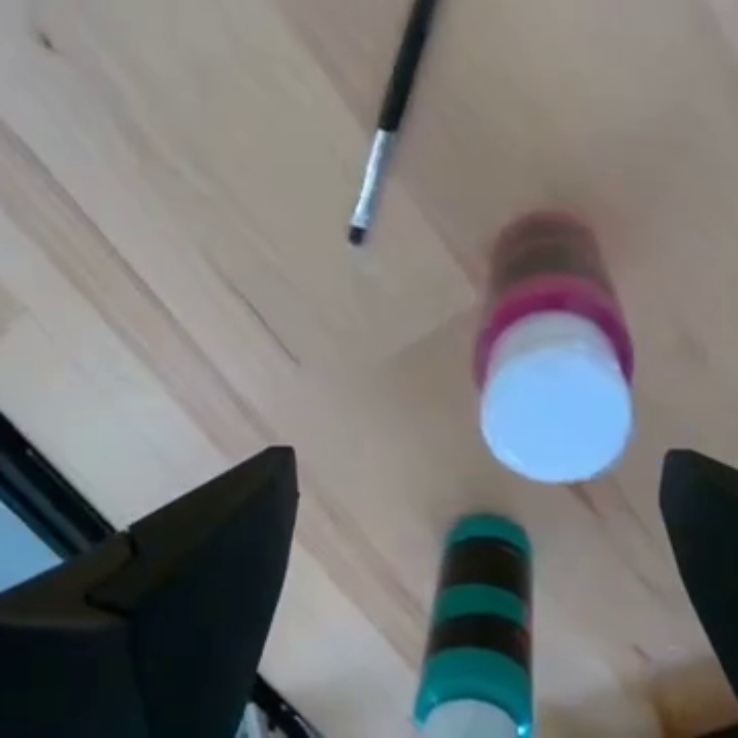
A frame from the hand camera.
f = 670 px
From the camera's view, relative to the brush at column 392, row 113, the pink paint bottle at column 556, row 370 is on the right.
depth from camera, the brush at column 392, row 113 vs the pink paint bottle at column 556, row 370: farther
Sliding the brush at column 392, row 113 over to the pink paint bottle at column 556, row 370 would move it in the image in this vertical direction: down.
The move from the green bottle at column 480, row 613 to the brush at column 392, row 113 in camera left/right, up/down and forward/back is 2.6 cm left, 14.9 cm up and 1.1 cm back.
